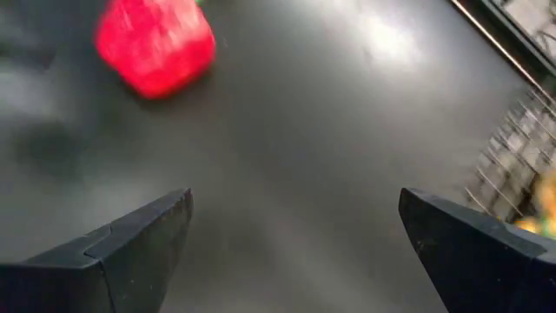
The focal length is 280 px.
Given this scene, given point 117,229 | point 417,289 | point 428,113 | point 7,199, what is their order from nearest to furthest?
point 117,229, point 7,199, point 417,289, point 428,113

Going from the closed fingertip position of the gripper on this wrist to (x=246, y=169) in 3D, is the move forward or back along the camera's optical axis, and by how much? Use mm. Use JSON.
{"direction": "forward", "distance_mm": 123}

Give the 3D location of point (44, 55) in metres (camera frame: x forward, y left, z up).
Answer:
(0.213, 0.179, 0.077)

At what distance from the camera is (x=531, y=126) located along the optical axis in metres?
0.33

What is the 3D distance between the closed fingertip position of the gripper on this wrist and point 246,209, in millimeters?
124

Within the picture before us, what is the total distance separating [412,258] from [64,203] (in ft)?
0.93

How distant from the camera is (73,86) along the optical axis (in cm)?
21.3

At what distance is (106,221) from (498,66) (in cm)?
44.6

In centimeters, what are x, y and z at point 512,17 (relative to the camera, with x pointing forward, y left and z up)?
(35.6, -30.1, 17.6)

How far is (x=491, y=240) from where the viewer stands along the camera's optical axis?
0.07 meters

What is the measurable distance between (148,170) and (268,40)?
0.16 metres

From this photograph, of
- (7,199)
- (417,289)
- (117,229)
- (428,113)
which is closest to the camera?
(117,229)

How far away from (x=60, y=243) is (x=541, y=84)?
52.5cm

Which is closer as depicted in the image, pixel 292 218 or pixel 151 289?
pixel 151 289

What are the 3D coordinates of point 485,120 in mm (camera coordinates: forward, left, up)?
(315, -235, 40)

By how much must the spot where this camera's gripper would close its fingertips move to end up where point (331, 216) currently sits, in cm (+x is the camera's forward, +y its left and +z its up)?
(13.3, -3.5, -3.4)

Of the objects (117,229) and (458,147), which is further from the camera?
(458,147)

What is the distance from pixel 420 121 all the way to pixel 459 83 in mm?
80

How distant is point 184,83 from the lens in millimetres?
235

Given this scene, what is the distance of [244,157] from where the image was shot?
0.768 feet

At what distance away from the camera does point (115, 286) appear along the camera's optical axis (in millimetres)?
62

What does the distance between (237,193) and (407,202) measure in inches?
5.82

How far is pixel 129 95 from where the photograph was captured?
8.76 inches

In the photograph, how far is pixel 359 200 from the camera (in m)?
0.25

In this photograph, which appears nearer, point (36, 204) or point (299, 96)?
point (36, 204)

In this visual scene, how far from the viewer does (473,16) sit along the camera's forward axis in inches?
13.57

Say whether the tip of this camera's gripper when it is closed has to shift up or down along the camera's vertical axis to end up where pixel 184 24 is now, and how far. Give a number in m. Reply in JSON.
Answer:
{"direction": "up", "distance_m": 0.105}
